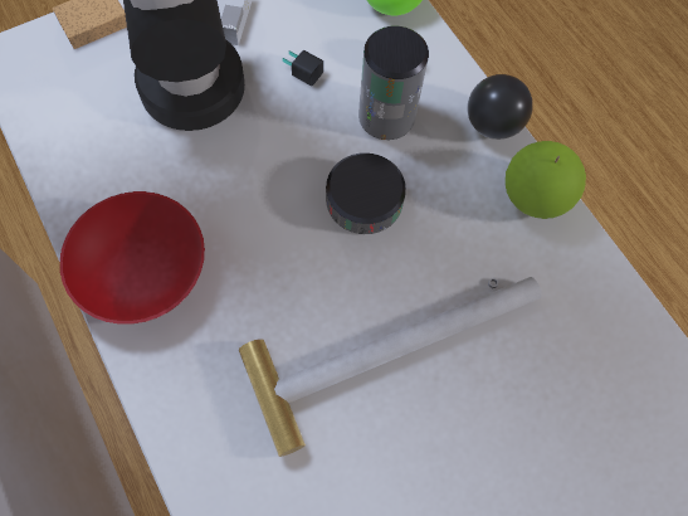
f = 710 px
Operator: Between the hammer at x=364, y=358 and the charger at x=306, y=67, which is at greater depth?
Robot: the charger
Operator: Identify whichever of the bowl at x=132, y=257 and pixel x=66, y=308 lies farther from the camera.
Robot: pixel x=66, y=308
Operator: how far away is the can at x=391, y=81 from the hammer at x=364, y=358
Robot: 275 mm
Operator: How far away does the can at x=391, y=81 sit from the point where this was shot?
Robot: 710 mm
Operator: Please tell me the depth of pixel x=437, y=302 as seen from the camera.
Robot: 742 mm
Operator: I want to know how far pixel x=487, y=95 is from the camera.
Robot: 766 mm
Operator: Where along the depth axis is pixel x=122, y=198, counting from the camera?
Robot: 735 mm
